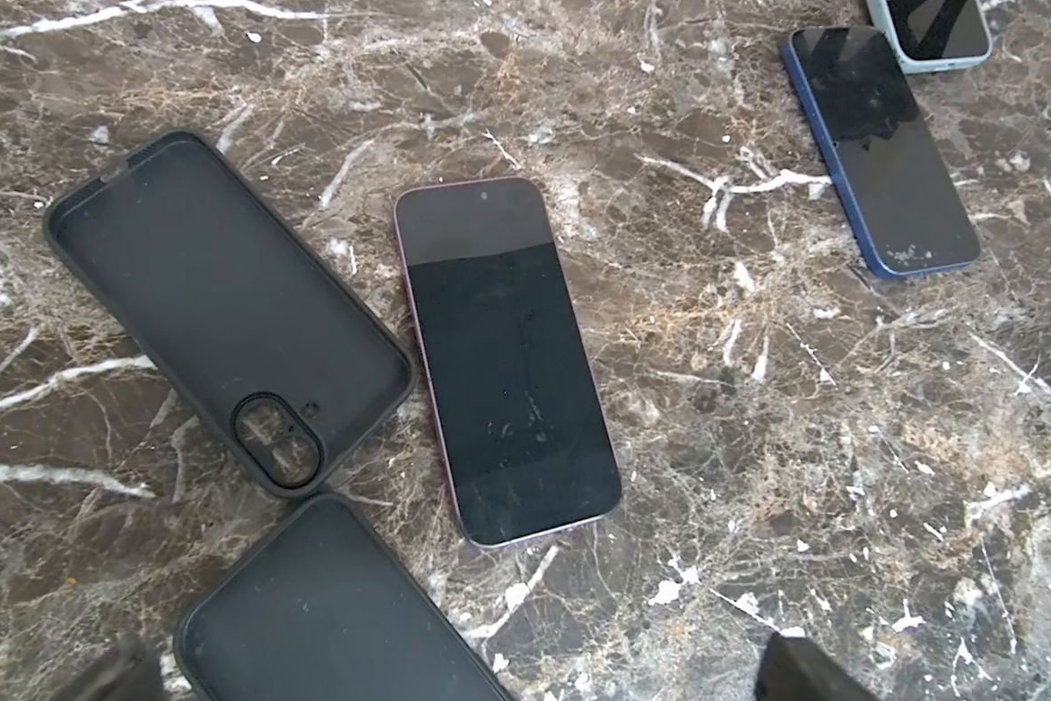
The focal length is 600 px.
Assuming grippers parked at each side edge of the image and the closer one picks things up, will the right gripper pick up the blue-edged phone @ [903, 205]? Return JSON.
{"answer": "yes"}
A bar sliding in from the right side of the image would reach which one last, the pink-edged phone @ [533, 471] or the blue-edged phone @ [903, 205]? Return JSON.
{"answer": "the pink-edged phone"}
